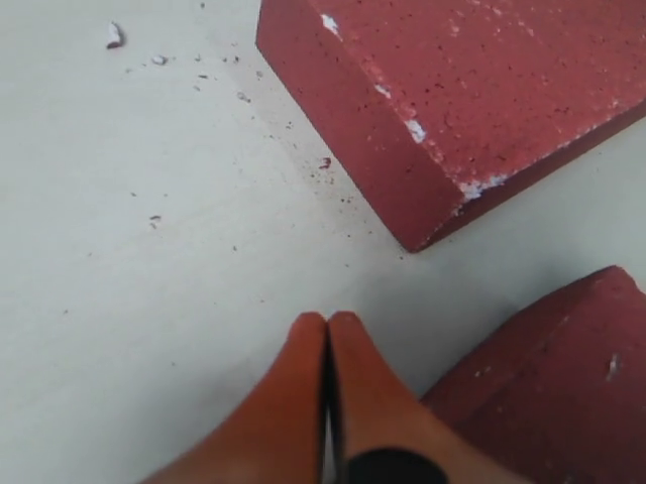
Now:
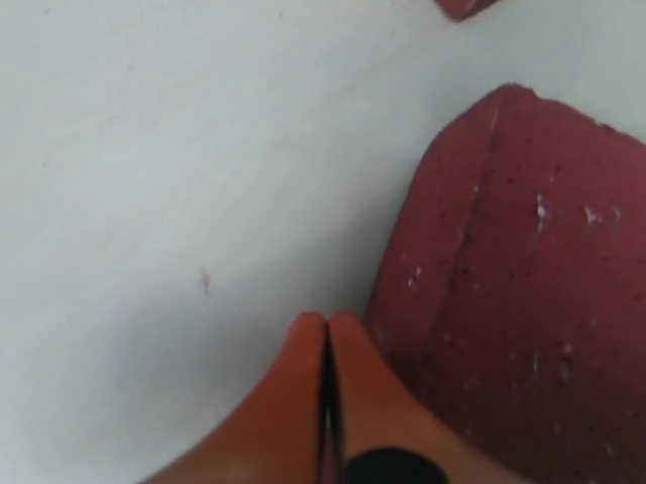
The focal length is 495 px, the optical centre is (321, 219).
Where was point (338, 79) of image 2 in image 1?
[294, 314]
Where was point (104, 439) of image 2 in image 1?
out of view
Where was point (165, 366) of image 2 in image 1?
out of view
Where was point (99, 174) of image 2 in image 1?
[16, 431]
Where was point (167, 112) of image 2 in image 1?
[104, 356]
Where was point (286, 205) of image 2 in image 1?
hidden
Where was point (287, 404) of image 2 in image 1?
on the gripper
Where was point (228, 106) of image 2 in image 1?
[172, 347]
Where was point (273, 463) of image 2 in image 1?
on the gripper
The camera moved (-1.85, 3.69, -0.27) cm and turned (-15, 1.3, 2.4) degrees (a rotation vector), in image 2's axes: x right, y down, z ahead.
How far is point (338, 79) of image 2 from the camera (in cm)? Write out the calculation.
Same point in image 1: (294, 314)
Lens distortion: small
With the camera's turn undone = (294, 314) rotated by (15, -1.3, -2.4) degrees = (284, 185)
Shift in y = 185 - 79 = 106 px
Pixels from centre = 185 - 219 = -34 px
Depth = (focal length * move down - pixels from centre * move ahead) / shift = (495 * 3.69 - (-34) * (-0.27)) / 106 = (1826.55 - 9.18) / 106 = 1817.37 / 106 = 17.1 cm
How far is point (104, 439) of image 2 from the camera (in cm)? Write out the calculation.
Same point in image 1: out of view, so can't triangulate
Depth: about 13.2 cm
